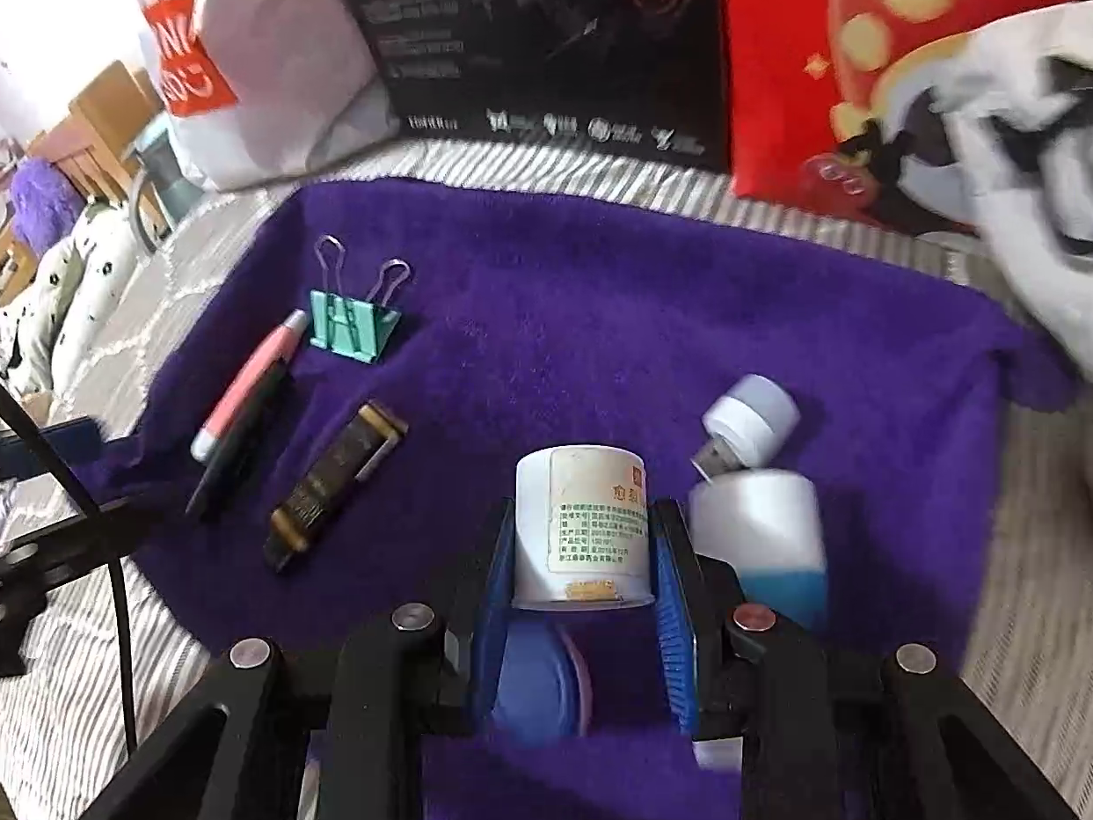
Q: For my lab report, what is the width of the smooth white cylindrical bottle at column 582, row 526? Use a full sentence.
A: The real-world width of the smooth white cylindrical bottle at column 582, row 526 is close to 2.7 centimetres.
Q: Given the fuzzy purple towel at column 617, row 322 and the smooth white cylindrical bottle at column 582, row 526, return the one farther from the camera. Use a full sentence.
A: In terms of distance to the camera, between the fuzzy purple towel at column 617, row 322 and the smooth white cylindrical bottle at column 582, row 526 the larger belongs to the fuzzy purple towel.
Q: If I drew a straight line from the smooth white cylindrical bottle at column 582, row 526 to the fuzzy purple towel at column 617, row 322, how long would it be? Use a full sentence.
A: The straight-line distance between the smooth white cylindrical bottle at column 582, row 526 and the fuzzy purple towel at column 617, row 322 is 11.8 centimetres.
